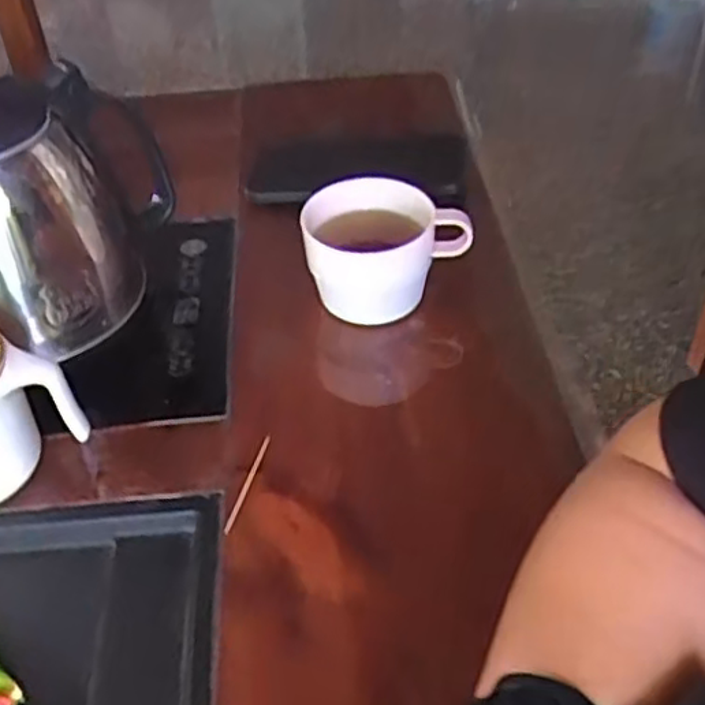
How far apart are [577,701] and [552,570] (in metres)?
0.052

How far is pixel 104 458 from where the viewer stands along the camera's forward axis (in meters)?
0.435

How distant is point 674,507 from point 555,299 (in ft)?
4.167

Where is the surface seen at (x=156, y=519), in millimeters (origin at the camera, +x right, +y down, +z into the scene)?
(-99, 85, 409)

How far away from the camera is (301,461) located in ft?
1.396

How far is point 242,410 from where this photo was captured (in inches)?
17.65

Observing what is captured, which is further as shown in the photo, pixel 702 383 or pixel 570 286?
pixel 570 286

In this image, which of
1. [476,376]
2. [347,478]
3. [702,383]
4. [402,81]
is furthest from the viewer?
[402,81]

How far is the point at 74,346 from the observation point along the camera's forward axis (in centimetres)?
47.7

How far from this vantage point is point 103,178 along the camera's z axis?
1.605 feet

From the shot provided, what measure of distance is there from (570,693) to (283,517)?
0.177m

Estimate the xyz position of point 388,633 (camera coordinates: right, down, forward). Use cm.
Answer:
(1.6, 12.1, 34.7)

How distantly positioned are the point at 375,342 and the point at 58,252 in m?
0.195

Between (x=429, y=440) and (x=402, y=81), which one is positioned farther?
(x=402, y=81)

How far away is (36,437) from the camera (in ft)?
1.371

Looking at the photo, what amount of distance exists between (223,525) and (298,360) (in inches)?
4.89

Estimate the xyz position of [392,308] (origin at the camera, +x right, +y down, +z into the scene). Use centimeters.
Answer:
(2.5, -2.7, 49.4)

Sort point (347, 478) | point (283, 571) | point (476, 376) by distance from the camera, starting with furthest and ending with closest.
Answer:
point (476, 376), point (347, 478), point (283, 571)

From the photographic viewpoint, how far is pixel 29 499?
416mm

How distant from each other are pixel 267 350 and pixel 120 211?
13.1 cm

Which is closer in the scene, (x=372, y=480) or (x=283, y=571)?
(x=283, y=571)

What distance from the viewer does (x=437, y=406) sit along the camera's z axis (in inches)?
18.28

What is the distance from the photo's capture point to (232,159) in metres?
0.726
